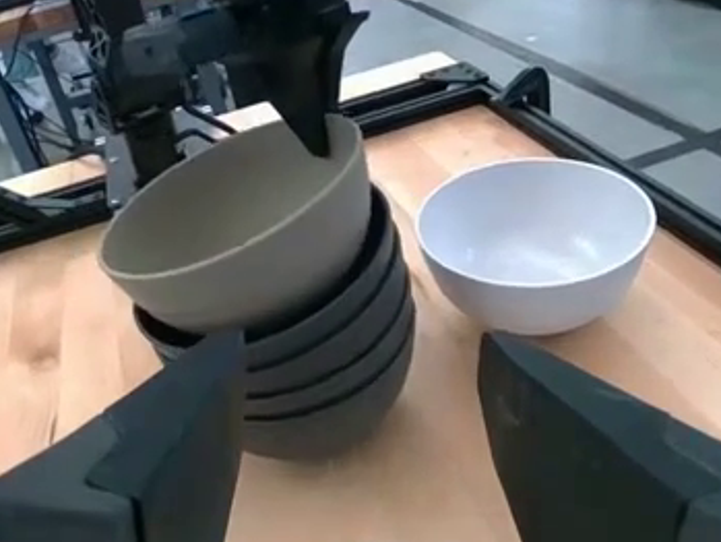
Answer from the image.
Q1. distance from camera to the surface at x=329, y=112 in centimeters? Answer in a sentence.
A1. It's about 37.5 cm away.

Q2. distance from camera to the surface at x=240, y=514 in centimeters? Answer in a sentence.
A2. It's about 38.3 cm away.

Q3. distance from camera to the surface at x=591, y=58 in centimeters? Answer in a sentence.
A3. It's about 309.9 cm away.

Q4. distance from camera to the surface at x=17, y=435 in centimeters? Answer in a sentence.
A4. It's about 45.6 cm away.

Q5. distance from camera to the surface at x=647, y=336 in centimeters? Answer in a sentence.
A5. It's about 44.7 cm away.

